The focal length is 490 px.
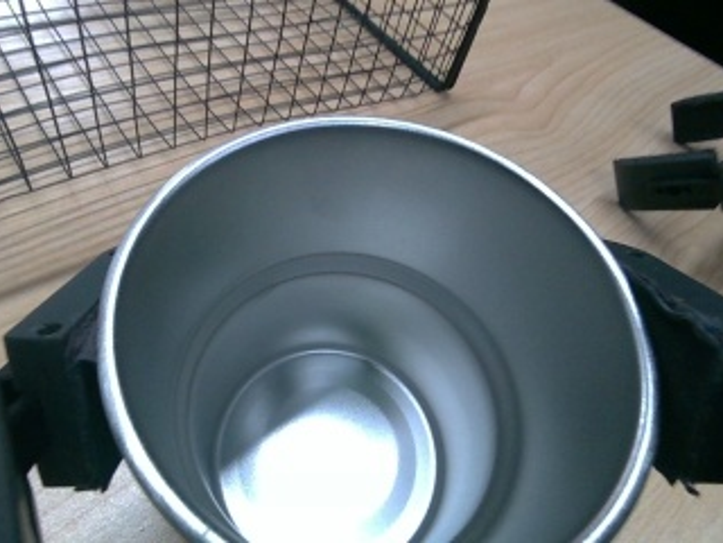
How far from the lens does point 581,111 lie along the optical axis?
0.926 ft

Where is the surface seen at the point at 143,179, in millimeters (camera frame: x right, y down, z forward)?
(-85, -36, 187)

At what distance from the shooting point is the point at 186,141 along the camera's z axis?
203mm

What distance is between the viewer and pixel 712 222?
244 mm

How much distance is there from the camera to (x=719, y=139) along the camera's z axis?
0.960 ft

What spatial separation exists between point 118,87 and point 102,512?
175 millimetres

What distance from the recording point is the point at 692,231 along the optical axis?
23.7 centimetres

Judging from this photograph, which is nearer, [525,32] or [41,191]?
[41,191]

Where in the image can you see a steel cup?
[373, 340]

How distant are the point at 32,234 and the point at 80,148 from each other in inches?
1.80

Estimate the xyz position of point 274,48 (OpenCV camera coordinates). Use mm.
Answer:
(-47, -119, 257)

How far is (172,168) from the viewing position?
19.4 centimetres

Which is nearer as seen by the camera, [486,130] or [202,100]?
[202,100]

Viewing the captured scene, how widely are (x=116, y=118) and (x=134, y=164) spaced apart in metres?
0.029

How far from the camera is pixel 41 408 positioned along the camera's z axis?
2.60 inches

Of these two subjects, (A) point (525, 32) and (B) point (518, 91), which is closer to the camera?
(B) point (518, 91)

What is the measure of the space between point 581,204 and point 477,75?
0.101 meters

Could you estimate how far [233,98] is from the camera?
226mm
